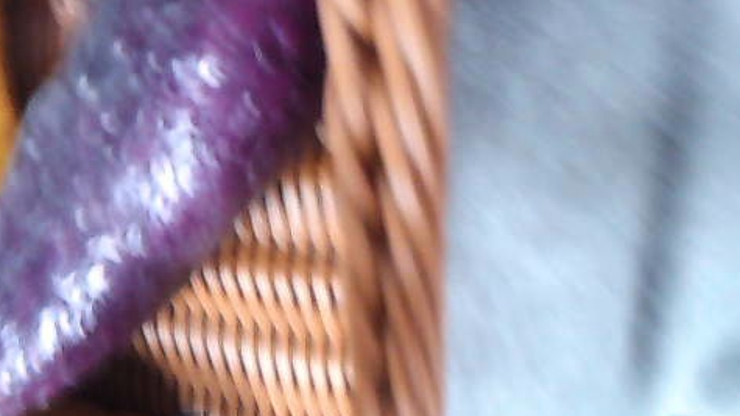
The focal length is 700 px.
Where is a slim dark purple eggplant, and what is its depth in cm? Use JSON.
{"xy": [112, 189], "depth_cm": 12.6}
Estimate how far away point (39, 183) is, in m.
0.134
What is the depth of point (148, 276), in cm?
13.5
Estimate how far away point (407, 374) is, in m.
0.122
